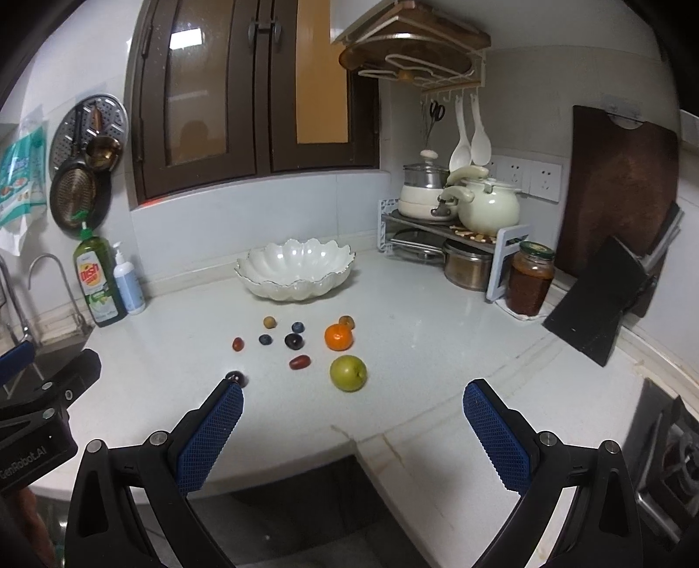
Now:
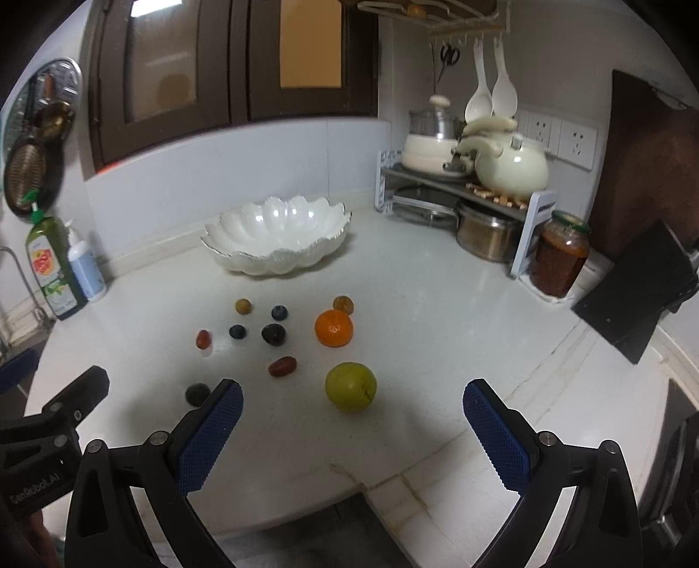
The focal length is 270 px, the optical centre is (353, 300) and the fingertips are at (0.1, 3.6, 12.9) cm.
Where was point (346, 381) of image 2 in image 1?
[343, 367]
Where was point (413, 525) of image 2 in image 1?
[390, 470]
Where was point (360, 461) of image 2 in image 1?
[353, 424]
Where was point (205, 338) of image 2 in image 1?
[240, 343]
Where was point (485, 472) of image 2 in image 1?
[453, 436]
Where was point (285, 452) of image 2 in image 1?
[298, 418]
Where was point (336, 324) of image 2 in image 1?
[339, 333]
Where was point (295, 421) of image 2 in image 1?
[306, 397]
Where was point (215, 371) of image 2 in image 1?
[247, 366]
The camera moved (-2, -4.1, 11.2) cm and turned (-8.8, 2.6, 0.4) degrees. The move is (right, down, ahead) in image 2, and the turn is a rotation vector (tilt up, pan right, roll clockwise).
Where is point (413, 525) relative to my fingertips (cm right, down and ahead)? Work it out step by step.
Same point in image 1: (390, 470)
Lens distortion: too large to triangulate
Depth by eye ~ 15.7 cm
Right of the camera ~ 4.9 cm
Down from the camera ~ 18.2 cm
Offset = (right, down, depth) - fingertips = (4.9, 18.2, 15.7) - (0.1, 3.6, 12.9) = (4.8, 14.6, 2.8) cm
Is that point where the fingertips would close? no
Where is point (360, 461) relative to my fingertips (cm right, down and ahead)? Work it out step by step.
Same point in image 1: (353, 424)
Lens distortion: too large to triangulate
Depth by eye ~ 20.8 cm
Right of the camera ~ 0.6 cm
Down from the camera ~ 14.3 cm
Offset = (right, down, depth) - fingertips = (0.6, 14.3, 20.8) - (0.1, 3.6, 12.9) = (0.5, 10.7, 7.9) cm
Is that point where the fingertips would close? no
